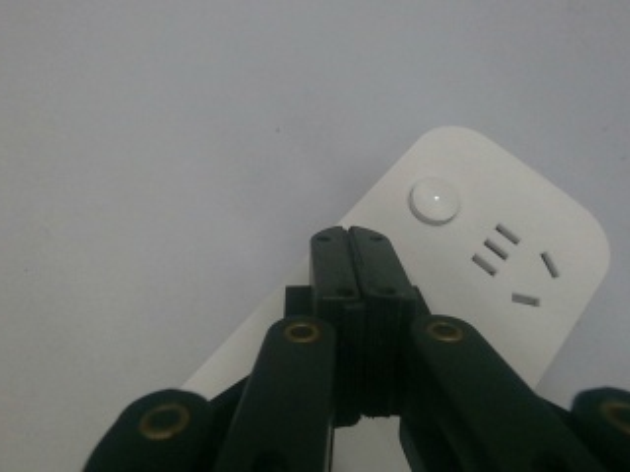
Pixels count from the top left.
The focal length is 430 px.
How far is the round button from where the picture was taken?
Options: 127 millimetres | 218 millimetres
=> 127 millimetres
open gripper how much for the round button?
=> 14 millimetres.
